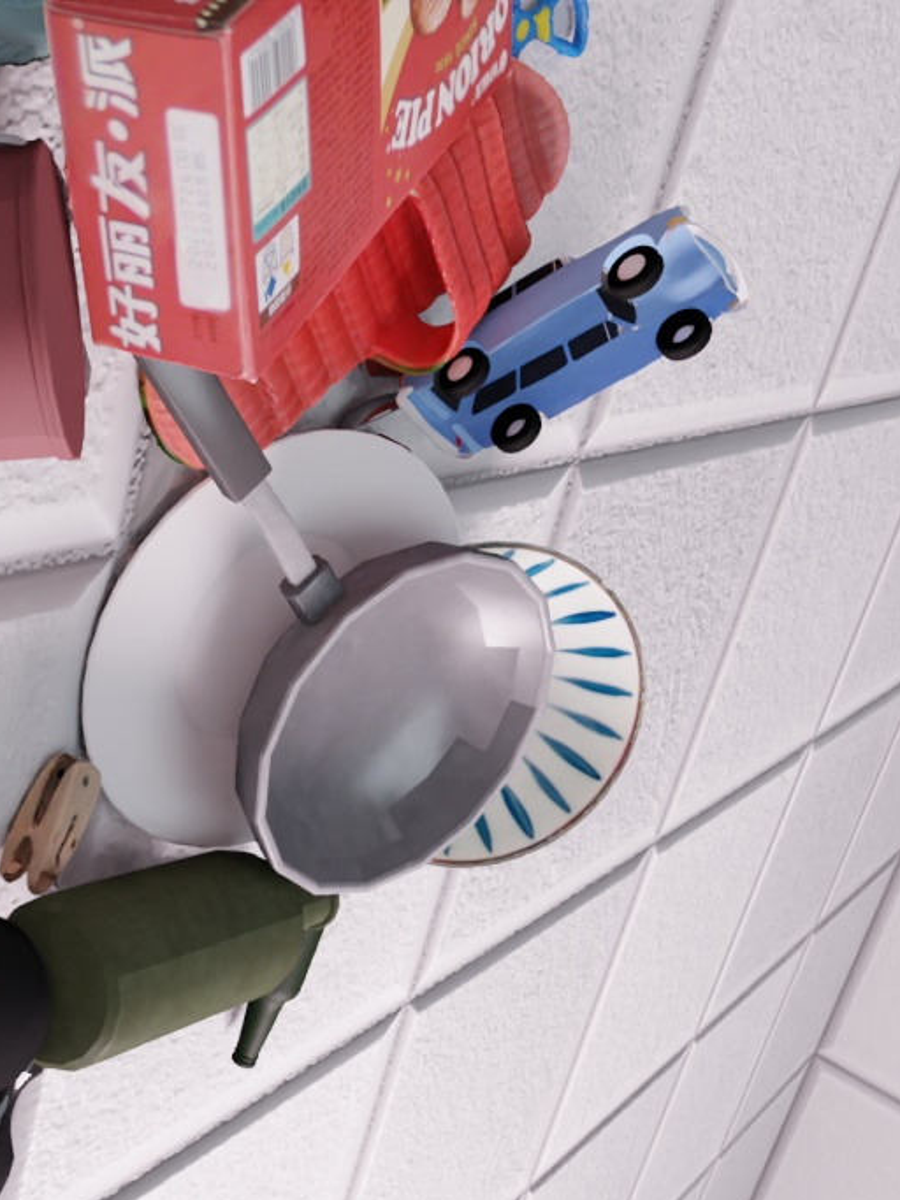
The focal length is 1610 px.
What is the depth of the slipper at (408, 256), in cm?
65.9
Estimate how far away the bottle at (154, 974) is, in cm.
72.5
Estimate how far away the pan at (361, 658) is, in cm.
68.3
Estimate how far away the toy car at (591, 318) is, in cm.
70.0
